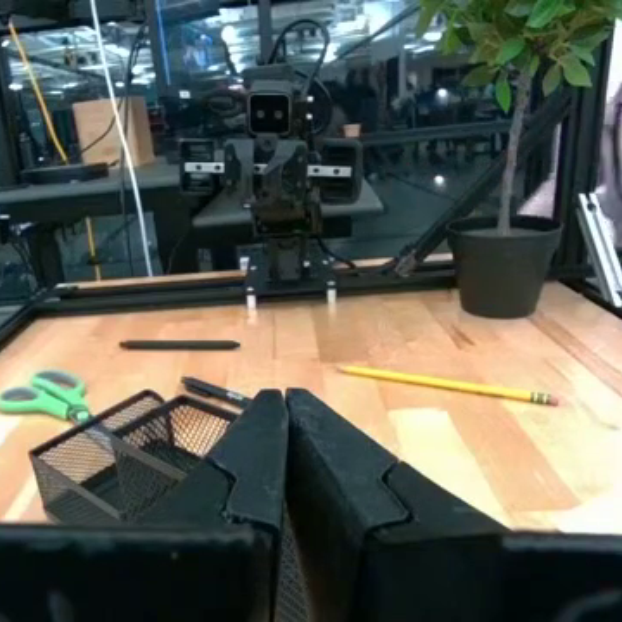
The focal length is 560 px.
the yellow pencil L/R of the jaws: right
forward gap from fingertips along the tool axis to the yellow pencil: 31.9 centimetres
